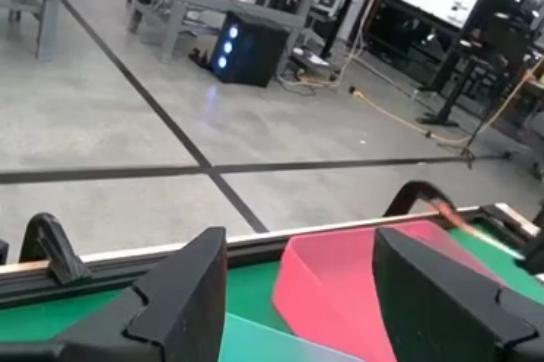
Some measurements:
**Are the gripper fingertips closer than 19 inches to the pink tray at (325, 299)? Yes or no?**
Yes.

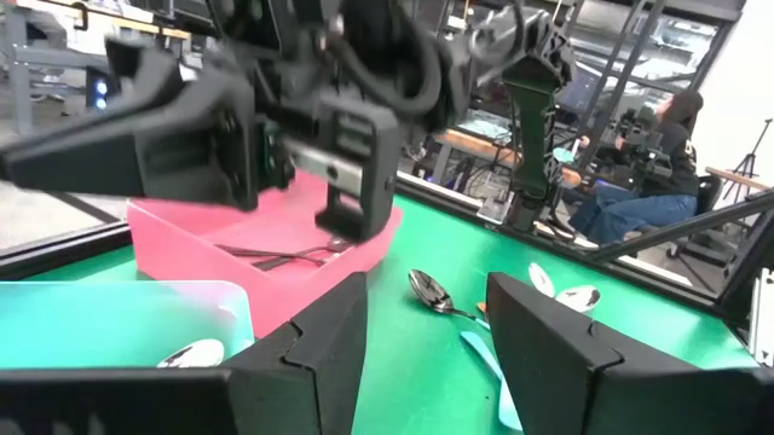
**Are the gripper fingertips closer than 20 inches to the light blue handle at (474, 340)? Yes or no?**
Yes.

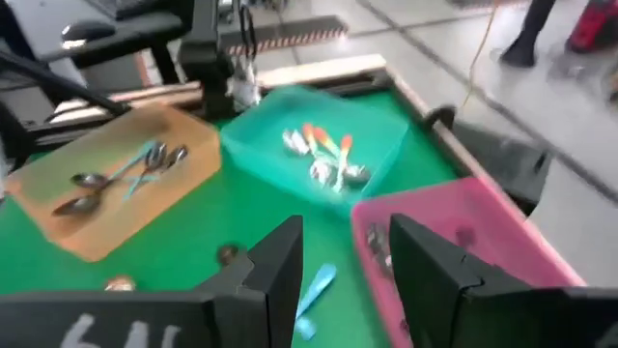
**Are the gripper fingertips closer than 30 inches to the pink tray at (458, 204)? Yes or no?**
Yes.

